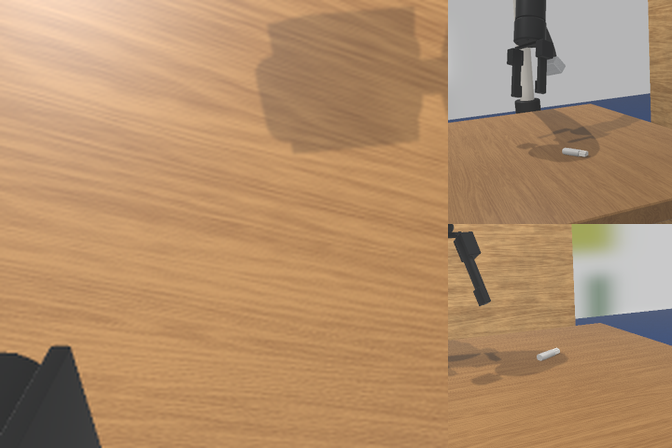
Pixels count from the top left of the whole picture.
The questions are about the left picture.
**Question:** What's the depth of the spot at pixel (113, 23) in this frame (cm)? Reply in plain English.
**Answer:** The spot at pixel (113, 23) appears at a camera distance of 16.6 cm.

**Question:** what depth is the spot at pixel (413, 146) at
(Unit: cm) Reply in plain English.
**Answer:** The scene depth at the spot at pixel (413, 146) is 19.2 cm.

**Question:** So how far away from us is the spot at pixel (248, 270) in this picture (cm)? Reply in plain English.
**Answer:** The scene depth at the spot at pixel (248, 270) is 22.5 cm.

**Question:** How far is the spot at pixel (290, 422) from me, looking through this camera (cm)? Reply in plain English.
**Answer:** The spot at pixel (290, 422) sits 29.2 cm from the camera.

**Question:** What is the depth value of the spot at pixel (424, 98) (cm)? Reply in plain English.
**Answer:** The camera is separated from the spot at pixel (424, 98) by 18.1 cm.

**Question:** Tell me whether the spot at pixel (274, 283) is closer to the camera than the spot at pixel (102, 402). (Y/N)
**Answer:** Y

